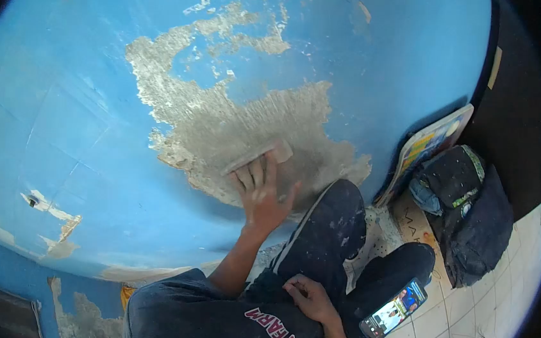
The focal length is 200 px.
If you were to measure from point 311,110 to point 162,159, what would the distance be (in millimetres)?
241

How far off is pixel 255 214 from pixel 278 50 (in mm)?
287

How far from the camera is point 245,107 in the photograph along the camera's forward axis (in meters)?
0.249

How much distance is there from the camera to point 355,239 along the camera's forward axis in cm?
76.4

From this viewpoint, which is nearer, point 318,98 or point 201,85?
point 201,85

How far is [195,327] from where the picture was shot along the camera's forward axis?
169 millimetres

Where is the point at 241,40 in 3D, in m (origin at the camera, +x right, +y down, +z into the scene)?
(-0.028, -0.134, 0.173)

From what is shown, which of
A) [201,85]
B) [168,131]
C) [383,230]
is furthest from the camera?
[383,230]

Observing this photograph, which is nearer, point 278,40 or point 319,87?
point 278,40

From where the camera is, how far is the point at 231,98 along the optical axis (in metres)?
0.230

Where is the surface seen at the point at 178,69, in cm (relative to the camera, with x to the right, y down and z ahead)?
(-9.6, -10.8, 17.4)

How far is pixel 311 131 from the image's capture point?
0.327 m

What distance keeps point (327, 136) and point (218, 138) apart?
0.629 ft

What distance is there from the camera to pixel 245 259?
1.234 ft

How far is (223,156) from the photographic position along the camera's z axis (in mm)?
315

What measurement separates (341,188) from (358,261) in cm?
53.0

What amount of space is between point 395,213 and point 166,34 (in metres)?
0.995

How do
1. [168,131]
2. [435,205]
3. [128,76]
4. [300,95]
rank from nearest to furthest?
[128,76], [168,131], [300,95], [435,205]

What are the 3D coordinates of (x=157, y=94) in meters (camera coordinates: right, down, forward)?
(-0.127, -0.087, 0.186)

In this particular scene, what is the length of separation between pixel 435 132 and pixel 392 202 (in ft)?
1.743

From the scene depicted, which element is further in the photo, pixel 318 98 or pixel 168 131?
pixel 318 98

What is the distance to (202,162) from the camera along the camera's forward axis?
0.307 metres

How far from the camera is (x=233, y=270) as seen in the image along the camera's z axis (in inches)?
14.67
